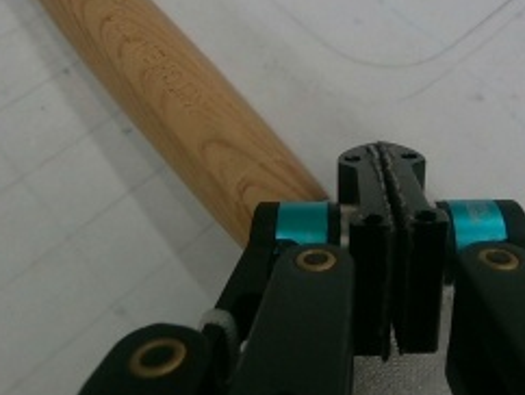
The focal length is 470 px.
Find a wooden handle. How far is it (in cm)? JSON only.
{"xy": [237, 166], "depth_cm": 9.6}
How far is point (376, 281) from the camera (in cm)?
7.5
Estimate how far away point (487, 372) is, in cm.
6.3
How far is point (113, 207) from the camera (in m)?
0.112
